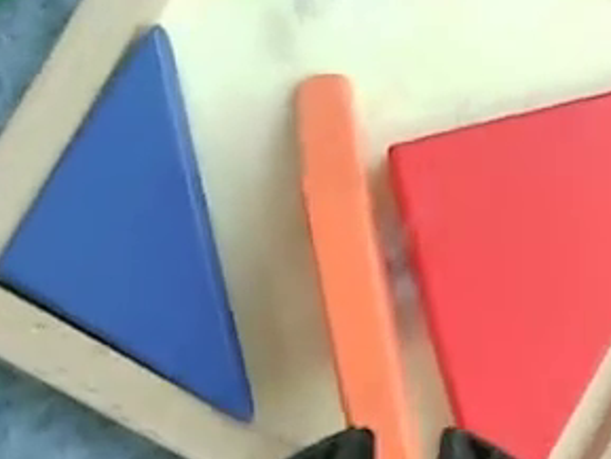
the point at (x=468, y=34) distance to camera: 17 centimetres
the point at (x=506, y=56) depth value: 16 centimetres
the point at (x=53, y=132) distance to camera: 16 centimetres
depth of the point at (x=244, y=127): 17 centimetres
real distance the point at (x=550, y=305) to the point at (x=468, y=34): 5 centimetres
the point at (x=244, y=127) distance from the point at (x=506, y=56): 5 centimetres
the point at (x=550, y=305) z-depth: 15 centimetres
